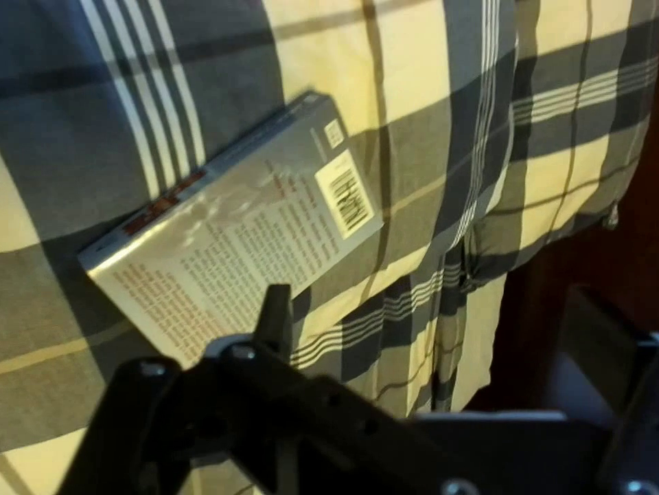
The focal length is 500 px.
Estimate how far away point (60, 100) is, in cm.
23.8
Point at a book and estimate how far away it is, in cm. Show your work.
Location: (230, 234)
Edge pixels: (127, 317), (353, 156)
Size in pixels = √((353 − 127)² + (317 − 156)²) = 277 px
True size ≈ 18.2 cm
Depth = focal length × true size / size in pixels = 500 × 18.2 / 277 = 32.9 cm
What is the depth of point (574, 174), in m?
0.795
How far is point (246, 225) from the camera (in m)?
0.324
